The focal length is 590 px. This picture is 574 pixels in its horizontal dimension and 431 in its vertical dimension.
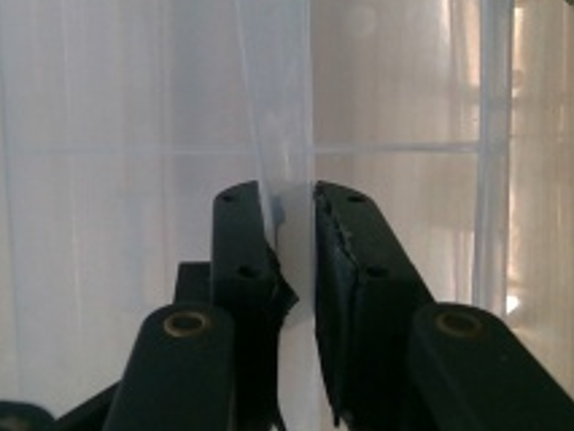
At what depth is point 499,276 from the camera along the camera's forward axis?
0.263m

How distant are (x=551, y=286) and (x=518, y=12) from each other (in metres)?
0.113

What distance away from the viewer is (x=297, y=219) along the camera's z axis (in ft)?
0.364

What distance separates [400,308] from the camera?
81 mm

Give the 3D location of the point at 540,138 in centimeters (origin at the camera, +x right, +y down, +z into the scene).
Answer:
(10.2, -3.1, 24.7)

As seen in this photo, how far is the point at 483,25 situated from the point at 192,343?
22.6cm

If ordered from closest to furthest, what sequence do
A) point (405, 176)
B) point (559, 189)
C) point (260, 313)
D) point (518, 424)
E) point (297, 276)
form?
point (518, 424) → point (260, 313) → point (297, 276) → point (559, 189) → point (405, 176)

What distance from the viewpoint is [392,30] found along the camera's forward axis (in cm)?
27.2

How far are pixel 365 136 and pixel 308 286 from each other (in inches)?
7.35

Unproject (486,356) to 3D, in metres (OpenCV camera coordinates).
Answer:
(0.022, 0.016, 0.069)

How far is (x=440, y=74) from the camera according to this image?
0.264 metres

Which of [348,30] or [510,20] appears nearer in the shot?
[510,20]

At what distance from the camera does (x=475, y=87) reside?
10.12 inches

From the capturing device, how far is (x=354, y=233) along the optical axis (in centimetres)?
9.3

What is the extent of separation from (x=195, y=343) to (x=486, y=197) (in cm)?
21.5

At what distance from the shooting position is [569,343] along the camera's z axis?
0.827 ft

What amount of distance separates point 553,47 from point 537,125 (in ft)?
0.102

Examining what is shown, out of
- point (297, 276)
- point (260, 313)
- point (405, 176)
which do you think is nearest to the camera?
point (260, 313)

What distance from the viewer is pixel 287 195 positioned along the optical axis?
0.113 m

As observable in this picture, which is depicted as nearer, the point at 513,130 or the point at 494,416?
the point at 494,416

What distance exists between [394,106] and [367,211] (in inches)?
7.25

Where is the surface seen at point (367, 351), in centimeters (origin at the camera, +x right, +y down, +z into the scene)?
(1.1, 1.9, 8.3)
